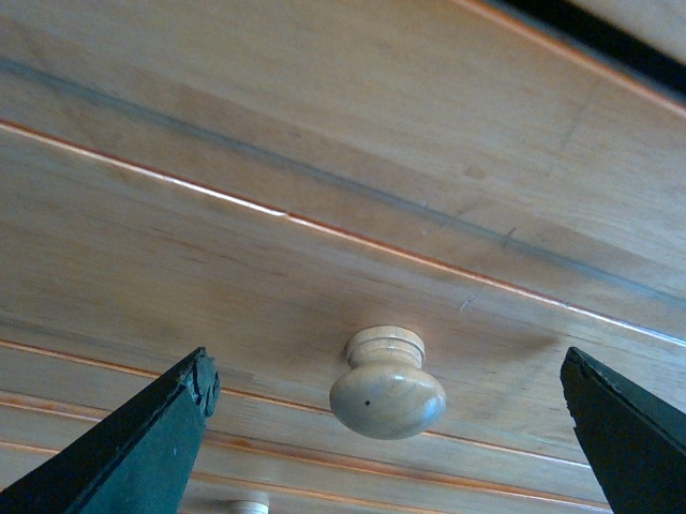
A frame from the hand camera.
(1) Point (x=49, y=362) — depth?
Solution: About 11.7 cm
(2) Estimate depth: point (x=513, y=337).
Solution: About 9.9 cm
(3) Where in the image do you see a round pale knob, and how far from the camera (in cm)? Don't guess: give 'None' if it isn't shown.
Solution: (x=388, y=384), 8.6 cm
